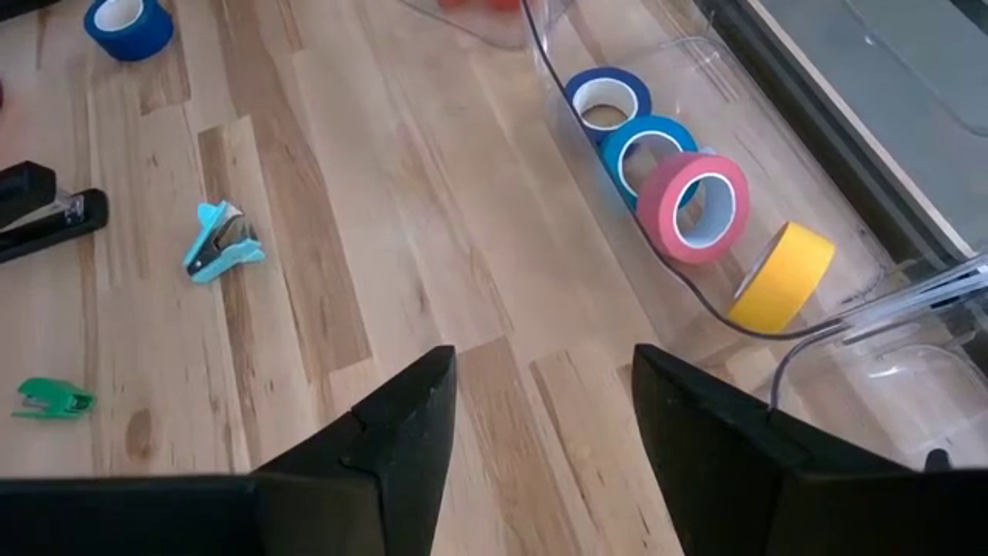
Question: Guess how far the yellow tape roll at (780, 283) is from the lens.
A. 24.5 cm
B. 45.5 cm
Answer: A.

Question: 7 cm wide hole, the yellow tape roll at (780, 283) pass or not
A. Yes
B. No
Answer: A.

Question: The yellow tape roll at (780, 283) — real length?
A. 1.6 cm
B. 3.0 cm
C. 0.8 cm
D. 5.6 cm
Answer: D.

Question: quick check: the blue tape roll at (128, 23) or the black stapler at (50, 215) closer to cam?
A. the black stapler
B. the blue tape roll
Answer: A.

